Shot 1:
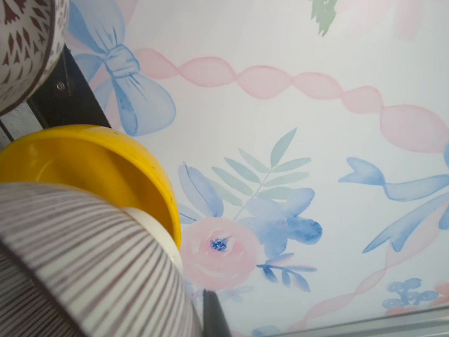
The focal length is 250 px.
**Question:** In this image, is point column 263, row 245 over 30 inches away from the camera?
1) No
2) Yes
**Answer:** 1) No

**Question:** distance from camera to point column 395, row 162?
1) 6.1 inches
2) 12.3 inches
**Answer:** 2) 12.3 inches

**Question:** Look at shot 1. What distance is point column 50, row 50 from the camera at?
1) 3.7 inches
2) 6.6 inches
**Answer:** 1) 3.7 inches

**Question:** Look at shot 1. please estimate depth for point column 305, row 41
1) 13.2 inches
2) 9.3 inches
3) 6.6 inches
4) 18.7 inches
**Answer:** 2) 9.3 inches

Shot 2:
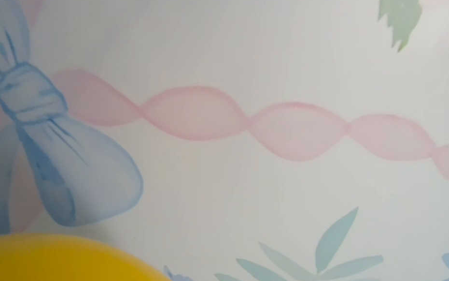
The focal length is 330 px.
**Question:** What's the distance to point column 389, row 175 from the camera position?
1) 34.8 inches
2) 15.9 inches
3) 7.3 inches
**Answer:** 3) 7.3 inches

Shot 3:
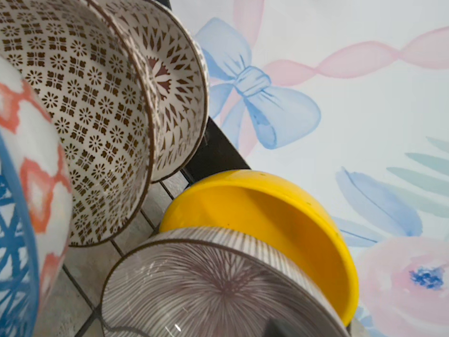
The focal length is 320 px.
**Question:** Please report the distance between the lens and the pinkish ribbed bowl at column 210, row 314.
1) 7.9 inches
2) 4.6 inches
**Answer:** 1) 7.9 inches

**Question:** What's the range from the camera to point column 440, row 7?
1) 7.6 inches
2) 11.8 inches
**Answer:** 2) 11.8 inches

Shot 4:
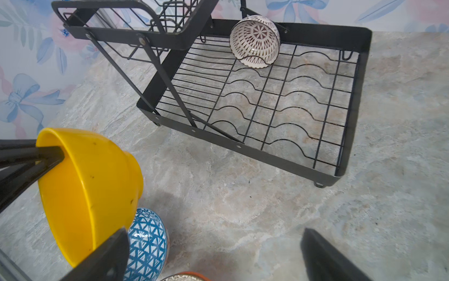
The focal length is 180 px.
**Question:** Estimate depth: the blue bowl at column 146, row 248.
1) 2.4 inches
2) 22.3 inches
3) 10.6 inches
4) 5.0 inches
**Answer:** 3) 10.6 inches

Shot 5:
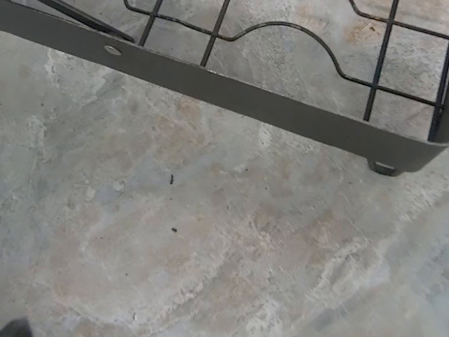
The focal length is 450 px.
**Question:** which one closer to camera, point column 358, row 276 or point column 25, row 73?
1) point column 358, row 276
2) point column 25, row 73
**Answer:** 1) point column 358, row 276

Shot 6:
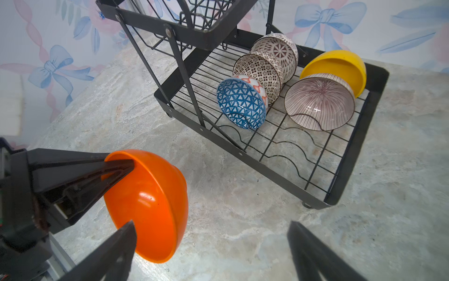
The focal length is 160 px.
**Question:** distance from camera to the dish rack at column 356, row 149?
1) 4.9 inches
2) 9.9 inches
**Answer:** 2) 9.9 inches

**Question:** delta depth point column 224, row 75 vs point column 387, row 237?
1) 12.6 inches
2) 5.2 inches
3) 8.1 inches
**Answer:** 3) 8.1 inches

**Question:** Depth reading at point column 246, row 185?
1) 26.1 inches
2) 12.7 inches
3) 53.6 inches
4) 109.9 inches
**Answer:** 2) 12.7 inches

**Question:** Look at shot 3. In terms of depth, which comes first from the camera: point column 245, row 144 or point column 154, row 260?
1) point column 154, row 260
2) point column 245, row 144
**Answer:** 1) point column 154, row 260

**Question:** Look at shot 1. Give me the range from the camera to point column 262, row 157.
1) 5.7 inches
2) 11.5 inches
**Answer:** 2) 11.5 inches

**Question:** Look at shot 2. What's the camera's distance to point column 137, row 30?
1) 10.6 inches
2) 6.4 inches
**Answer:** 2) 6.4 inches

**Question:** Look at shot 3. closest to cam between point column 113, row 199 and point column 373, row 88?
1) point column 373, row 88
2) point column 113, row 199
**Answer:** 2) point column 113, row 199

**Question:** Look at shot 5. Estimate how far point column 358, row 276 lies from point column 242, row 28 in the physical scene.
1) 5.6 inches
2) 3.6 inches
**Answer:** 1) 5.6 inches

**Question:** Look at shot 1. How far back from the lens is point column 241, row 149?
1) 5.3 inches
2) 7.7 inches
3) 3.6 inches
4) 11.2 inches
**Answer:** 4) 11.2 inches

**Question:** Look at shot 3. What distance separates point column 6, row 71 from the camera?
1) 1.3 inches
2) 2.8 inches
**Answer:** 2) 2.8 inches

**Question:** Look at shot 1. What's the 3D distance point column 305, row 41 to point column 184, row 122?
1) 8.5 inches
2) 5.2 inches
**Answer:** 2) 5.2 inches

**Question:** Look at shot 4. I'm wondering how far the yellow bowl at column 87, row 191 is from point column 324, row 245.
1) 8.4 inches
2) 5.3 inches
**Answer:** 2) 5.3 inches

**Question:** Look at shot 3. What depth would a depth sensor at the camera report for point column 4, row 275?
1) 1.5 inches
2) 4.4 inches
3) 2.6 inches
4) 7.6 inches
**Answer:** 2) 4.4 inches

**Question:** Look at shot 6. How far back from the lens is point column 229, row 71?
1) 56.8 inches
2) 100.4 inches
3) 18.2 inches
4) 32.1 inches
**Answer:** 3) 18.2 inches

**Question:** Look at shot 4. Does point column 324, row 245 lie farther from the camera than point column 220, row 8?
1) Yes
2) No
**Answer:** 2) No

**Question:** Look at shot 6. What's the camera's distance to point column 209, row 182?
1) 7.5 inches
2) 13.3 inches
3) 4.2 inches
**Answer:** 2) 13.3 inches

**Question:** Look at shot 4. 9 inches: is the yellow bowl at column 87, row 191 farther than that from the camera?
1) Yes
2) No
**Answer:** 2) No

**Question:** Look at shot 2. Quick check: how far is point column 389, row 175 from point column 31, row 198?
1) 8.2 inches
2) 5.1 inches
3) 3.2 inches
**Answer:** 1) 8.2 inches

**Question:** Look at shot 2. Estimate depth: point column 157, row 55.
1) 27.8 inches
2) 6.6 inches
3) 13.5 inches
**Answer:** 2) 6.6 inches

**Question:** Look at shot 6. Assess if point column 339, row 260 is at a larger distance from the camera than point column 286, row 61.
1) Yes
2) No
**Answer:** 2) No

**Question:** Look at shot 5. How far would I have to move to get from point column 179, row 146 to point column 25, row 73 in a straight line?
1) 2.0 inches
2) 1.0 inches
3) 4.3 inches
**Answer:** 3) 4.3 inches

